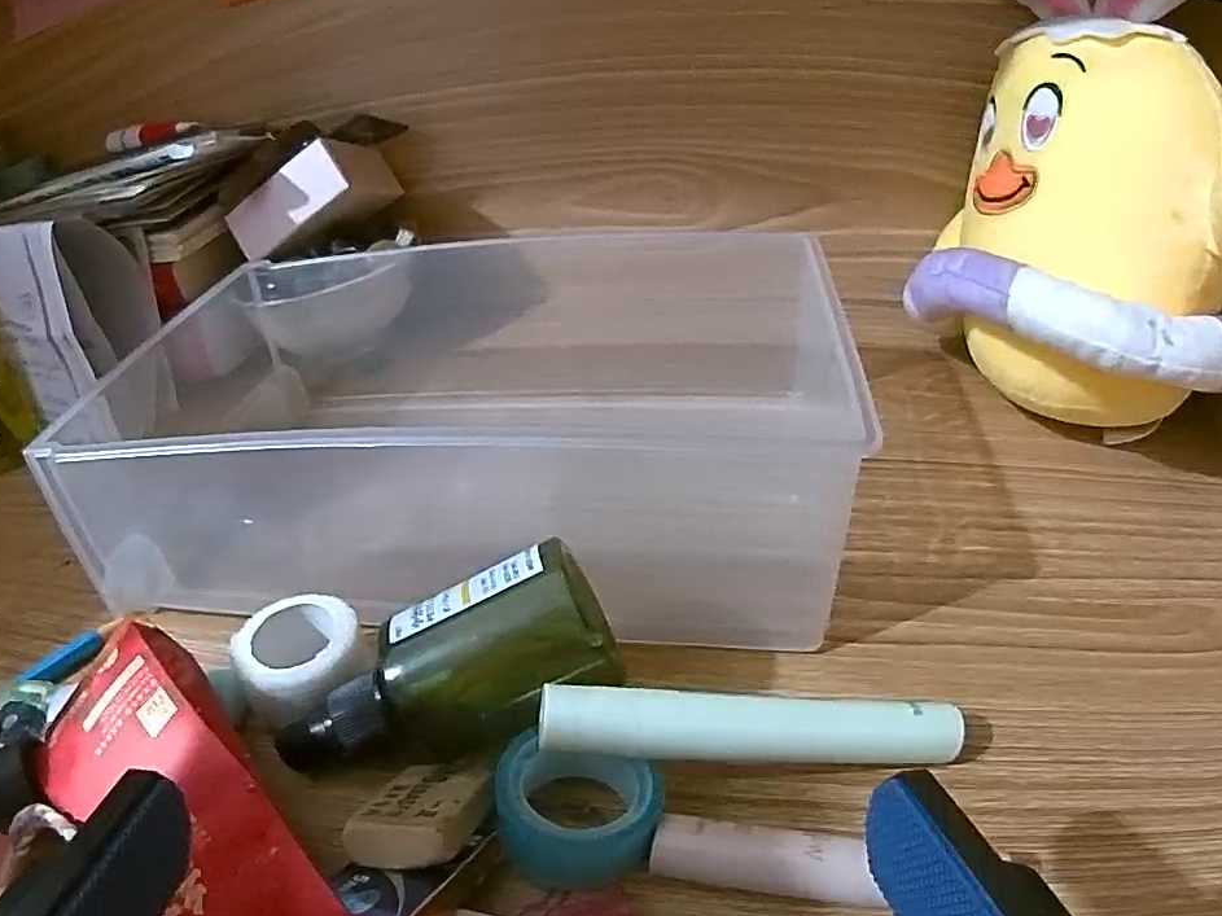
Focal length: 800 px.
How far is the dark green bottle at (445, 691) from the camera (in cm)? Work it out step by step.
Actual span ≈ 3.9 cm
Opposite edges: (404, 609), (475, 751)
Apparent span = √((475 − 404)² + (751 − 609)²) = 159 px
Depth = focal length × actual span / apparent span = 800 × 3.9 / 159 = 19.6 cm
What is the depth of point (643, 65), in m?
0.35
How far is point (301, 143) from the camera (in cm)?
37.2
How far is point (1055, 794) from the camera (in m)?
0.17
